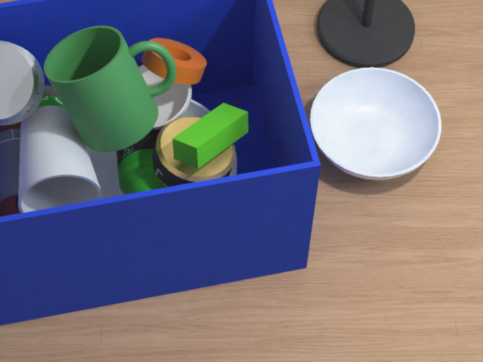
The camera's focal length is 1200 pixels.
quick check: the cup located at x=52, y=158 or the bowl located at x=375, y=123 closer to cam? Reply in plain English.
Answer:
The cup is closer.
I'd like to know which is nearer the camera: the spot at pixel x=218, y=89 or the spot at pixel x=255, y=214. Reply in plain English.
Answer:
The spot at pixel x=255, y=214 is closer to the camera.
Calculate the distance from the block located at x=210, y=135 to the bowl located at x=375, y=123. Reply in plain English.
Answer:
Approximately 0.29 m.
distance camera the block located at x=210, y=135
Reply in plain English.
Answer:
I'd say 1.22 m.
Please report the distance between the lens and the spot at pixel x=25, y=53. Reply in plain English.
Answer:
The spot at pixel x=25, y=53 sits about 1.22 m away.
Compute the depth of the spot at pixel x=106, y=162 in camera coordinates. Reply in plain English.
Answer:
That's 1.40 m.
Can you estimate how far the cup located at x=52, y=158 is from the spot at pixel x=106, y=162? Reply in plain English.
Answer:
About 0.20 m.
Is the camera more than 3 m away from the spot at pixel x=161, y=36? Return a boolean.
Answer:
false
